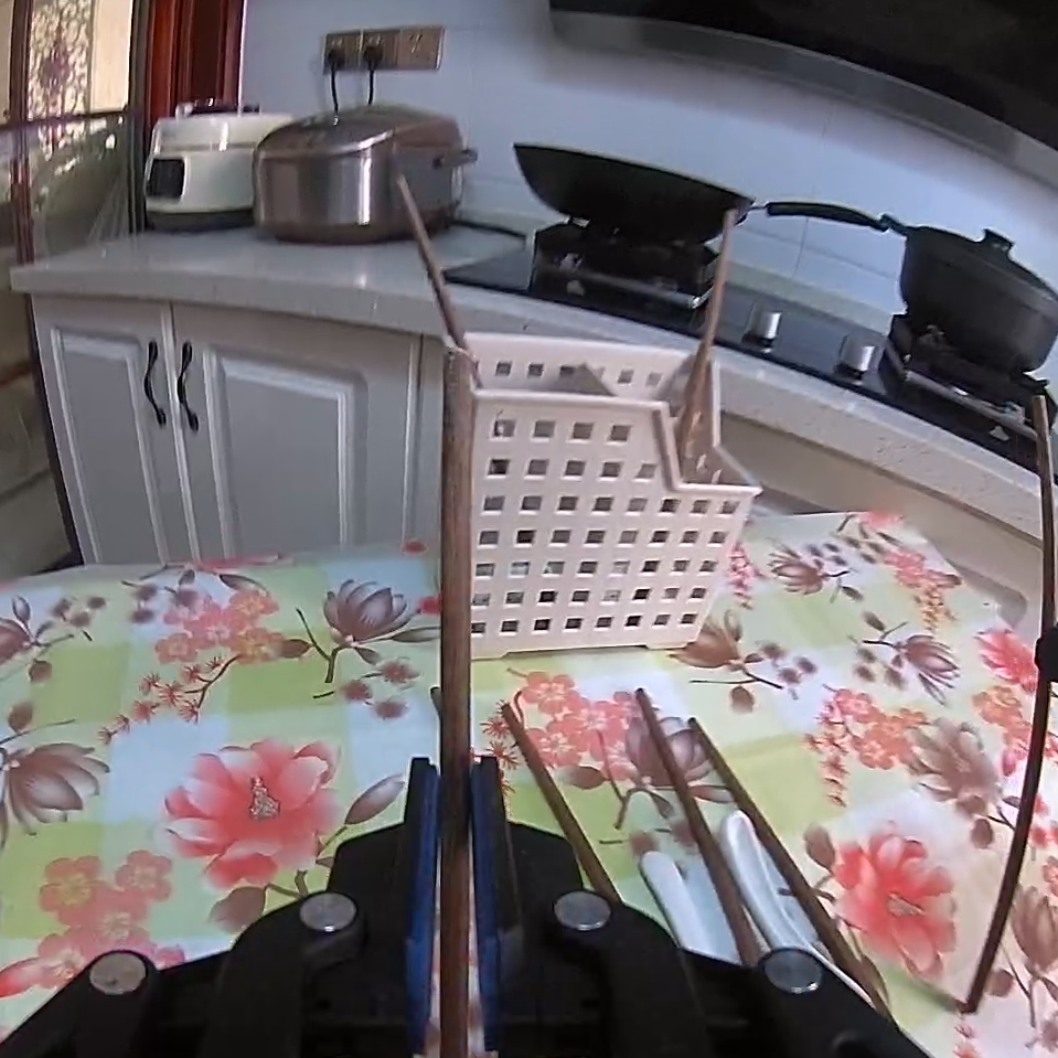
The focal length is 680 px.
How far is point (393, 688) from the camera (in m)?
0.33
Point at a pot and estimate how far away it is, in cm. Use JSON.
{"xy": [326, 173], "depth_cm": 77.7}
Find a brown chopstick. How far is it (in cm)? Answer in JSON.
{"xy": [816, 910], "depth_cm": 24.2}
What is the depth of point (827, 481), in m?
0.54
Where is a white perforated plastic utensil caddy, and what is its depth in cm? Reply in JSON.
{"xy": [596, 542], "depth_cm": 31.2}
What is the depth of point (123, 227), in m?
1.20
